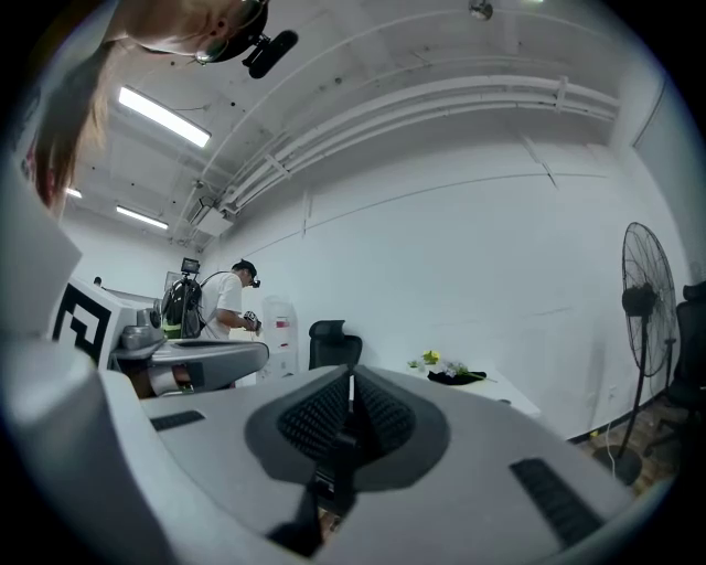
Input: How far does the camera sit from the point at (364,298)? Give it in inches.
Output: approximately 51.3 inches
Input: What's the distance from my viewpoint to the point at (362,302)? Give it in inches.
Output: approximately 51.4 inches
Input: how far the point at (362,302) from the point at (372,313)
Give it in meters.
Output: approximately 0.121 meters
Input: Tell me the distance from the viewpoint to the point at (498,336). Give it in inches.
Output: approximately 32.5 inches
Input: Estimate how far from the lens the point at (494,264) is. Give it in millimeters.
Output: approximately 910 millimeters
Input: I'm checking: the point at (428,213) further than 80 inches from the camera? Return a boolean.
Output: false
